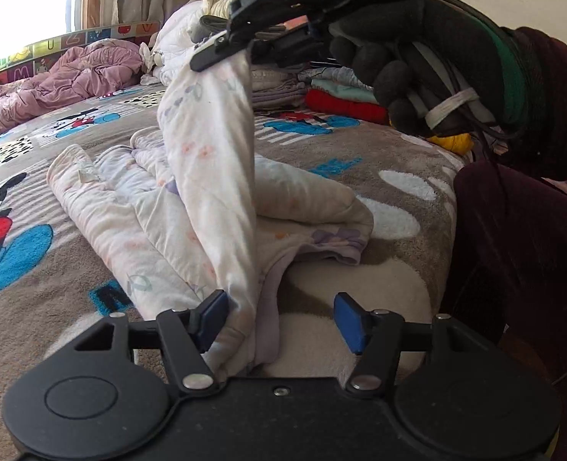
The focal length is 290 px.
**camera to the spot at pixel (214, 95) longer than camera to the white padded garment at (128, 215)?**
No.

